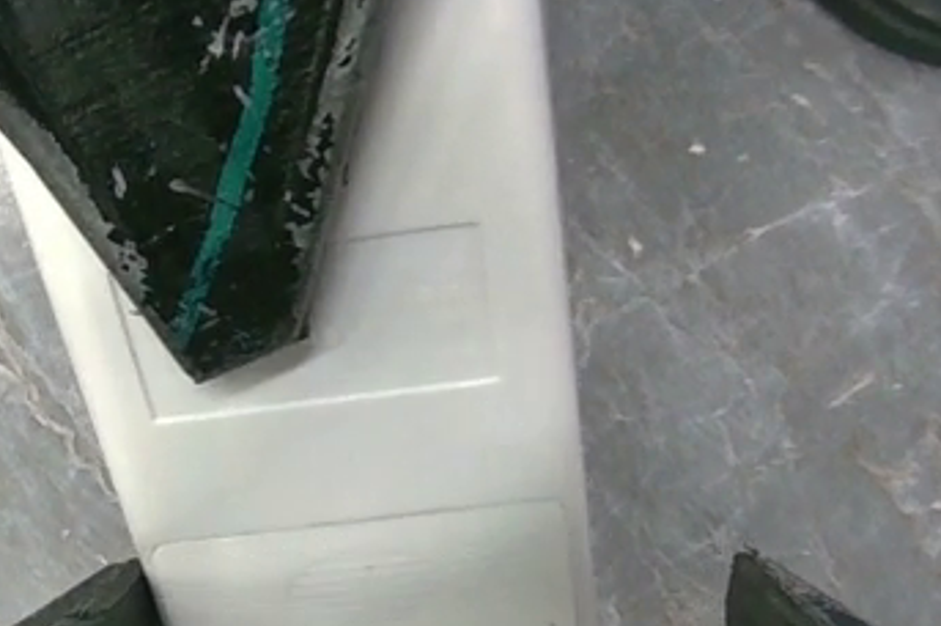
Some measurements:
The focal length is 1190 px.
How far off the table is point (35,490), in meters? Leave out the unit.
0.000

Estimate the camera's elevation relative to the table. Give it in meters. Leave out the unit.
0.250

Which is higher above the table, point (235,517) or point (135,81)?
point (135,81)

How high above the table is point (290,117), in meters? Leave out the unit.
0.146

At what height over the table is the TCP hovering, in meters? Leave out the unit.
0.104

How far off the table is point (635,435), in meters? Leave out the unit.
0.000

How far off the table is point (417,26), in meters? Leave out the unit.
0.145

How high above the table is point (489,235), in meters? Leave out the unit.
0.136

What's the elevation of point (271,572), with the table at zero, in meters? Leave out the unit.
0.112

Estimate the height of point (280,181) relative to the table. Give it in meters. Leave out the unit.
0.143

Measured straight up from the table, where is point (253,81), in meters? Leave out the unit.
0.147

